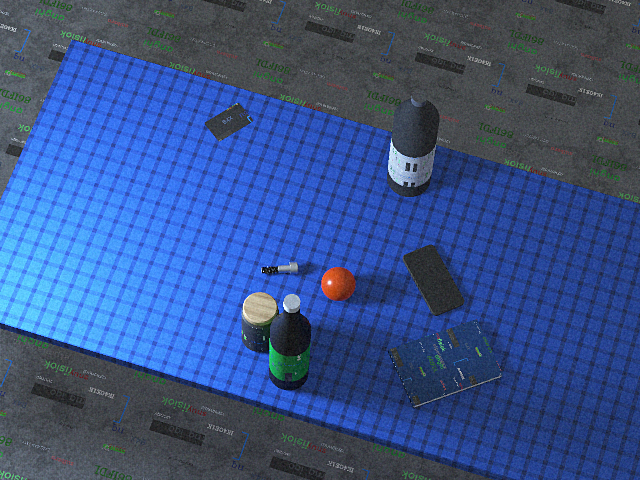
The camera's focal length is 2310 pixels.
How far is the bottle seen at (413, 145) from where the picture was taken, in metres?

4.44 metres.

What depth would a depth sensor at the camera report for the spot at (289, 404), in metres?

4.39 metres.

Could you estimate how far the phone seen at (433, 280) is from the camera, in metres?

4.52 metres.

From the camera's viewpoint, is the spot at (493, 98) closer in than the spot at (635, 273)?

No.

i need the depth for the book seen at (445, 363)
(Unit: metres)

4.43 metres.

